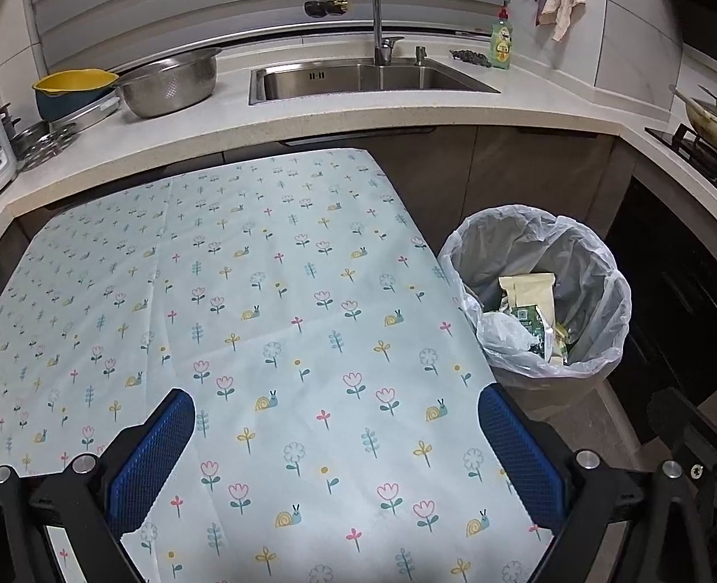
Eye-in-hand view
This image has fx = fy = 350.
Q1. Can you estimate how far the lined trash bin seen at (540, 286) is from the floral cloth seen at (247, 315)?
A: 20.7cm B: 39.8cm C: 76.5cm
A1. B

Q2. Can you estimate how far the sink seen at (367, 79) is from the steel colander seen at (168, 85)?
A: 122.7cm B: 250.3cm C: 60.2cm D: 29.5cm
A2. C

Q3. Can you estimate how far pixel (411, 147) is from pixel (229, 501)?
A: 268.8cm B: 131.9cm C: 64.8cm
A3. C

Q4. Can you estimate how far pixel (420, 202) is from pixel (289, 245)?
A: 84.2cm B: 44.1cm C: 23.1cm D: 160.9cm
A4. B

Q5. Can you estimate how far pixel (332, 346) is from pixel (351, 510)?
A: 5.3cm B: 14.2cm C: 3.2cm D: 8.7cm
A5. B

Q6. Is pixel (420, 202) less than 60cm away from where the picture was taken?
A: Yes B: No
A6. B

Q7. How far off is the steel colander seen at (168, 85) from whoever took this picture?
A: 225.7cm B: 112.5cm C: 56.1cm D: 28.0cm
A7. C

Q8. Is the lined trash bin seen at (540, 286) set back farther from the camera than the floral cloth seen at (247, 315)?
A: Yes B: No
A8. A

